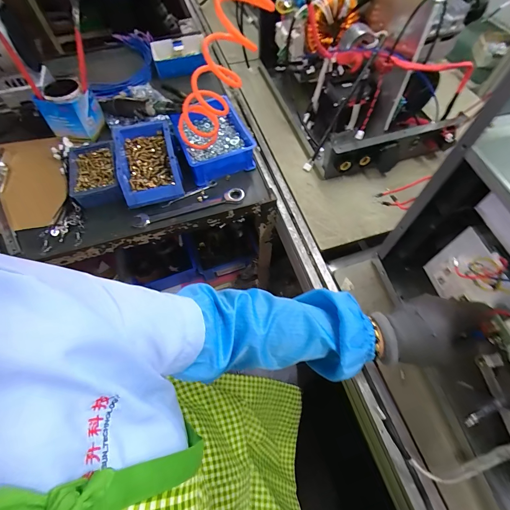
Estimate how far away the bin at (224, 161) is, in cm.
62.7
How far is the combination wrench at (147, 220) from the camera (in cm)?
57.9
